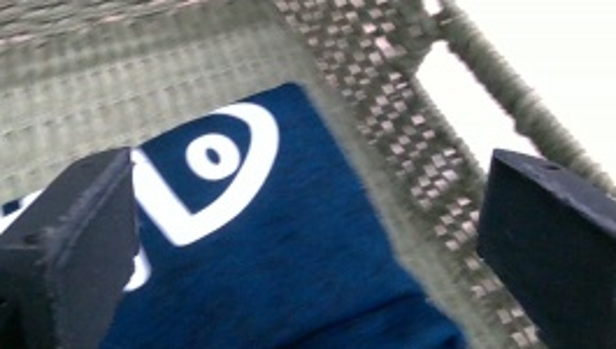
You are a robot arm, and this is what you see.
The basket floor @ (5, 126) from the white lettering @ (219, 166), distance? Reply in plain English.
The distance from the basket floor @ (5, 126) to the white lettering @ (219, 166) is 5.1 inches.
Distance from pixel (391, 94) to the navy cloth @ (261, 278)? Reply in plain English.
The navy cloth @ (261, 278) and pixel (391, 94) are 4.6 inches apart.
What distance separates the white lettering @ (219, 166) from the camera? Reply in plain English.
The image puts the white lettering @ (219, 166) at a depth of 9.4 inches.
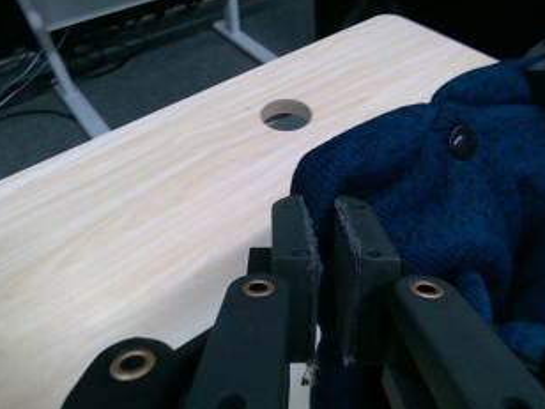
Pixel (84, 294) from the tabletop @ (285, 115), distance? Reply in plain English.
The distance from pixel (84, 294) to the tabletop @ (285, 115) is 9.4 inches.
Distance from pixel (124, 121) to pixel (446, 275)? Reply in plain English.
Pixel (446, 275) and pixel (124, 121) are 58.9 inches apart.
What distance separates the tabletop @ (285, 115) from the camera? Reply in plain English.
The image puts the tabletop @ (285, 115) at a depth of 15.1 inches.
